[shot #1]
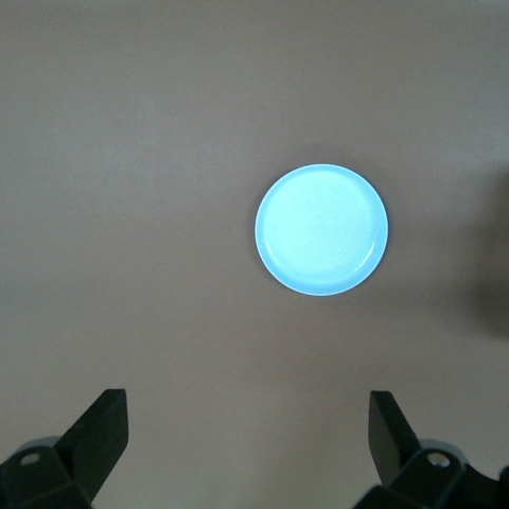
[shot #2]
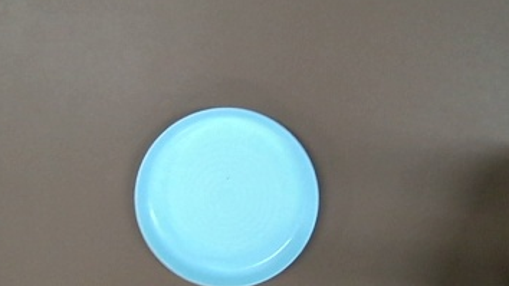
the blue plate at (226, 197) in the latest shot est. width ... 7.3 in.
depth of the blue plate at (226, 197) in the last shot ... 22.8 in.
